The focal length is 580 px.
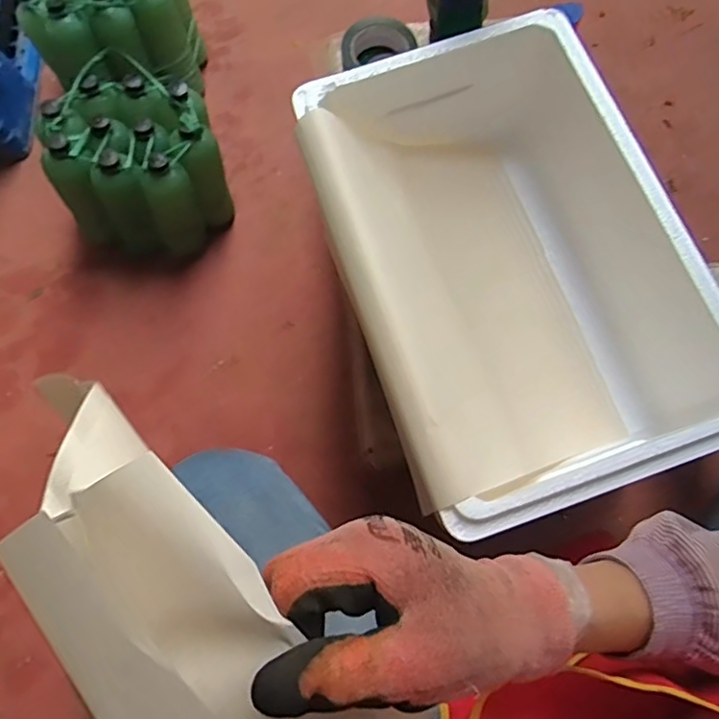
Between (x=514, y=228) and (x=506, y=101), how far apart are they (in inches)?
5.77

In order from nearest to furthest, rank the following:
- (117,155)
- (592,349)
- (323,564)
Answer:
1. (323,564)
2. (592,349)
3. (117,155)

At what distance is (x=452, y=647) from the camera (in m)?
0.245

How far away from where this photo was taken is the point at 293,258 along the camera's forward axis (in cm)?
104.2

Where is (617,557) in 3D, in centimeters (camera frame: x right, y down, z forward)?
(14.0, 10.6, 31.5)

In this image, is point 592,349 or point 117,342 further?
point 117,342

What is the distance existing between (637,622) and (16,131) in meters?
1.228

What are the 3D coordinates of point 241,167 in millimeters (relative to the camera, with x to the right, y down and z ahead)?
(-218, -357, 1072)

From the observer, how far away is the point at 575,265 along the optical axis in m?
0.662

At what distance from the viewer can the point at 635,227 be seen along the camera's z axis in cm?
55.2

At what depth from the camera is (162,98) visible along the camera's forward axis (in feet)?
2.854

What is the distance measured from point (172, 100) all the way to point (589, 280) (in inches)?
25.60

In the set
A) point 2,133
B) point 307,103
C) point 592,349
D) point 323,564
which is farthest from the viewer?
point 2,133

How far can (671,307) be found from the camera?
0.574m

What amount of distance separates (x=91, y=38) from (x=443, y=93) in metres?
0.632

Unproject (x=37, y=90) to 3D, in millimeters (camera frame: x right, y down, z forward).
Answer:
(-624, -524, 1135)

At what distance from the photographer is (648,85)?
1.094m

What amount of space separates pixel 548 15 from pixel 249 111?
2.368 feet

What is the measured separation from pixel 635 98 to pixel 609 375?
0.760 m

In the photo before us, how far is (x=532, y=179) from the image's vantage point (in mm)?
685

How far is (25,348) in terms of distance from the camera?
1.032 m

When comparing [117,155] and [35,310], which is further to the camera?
[35,310]

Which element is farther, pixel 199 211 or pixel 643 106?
pixel 643 106
